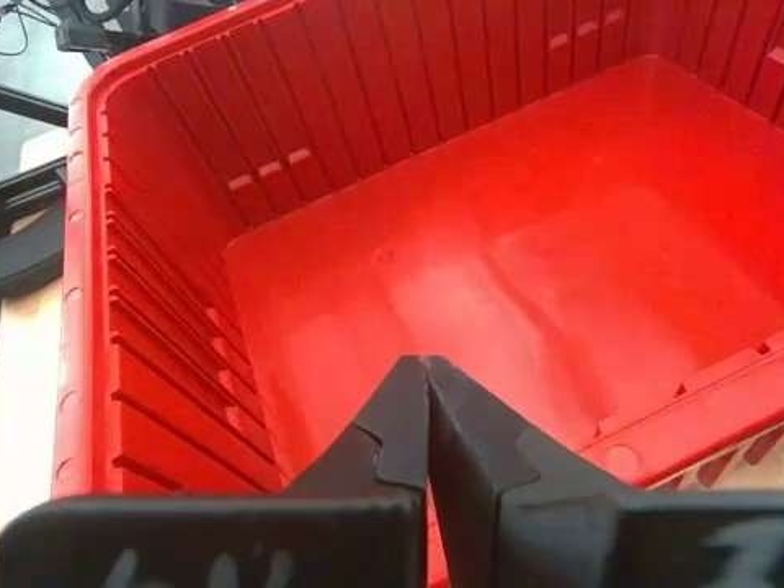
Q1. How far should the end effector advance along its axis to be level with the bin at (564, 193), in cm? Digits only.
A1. 41.3

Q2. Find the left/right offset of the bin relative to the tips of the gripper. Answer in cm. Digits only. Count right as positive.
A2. 16.2

